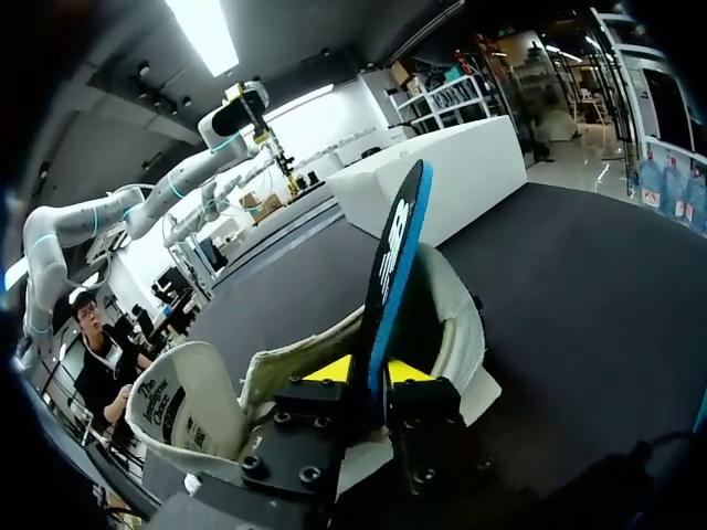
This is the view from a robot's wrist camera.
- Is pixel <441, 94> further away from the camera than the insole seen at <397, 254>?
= yes
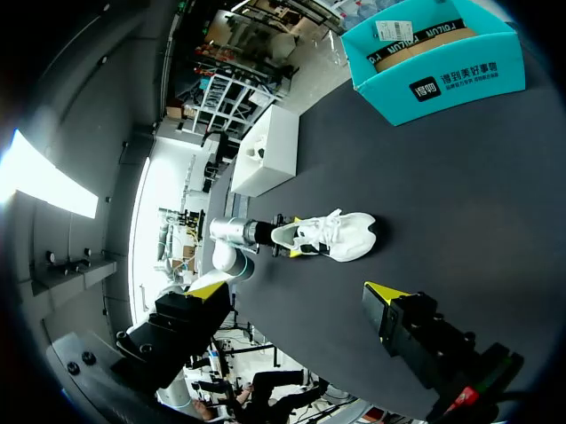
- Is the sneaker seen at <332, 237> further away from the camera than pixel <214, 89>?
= no
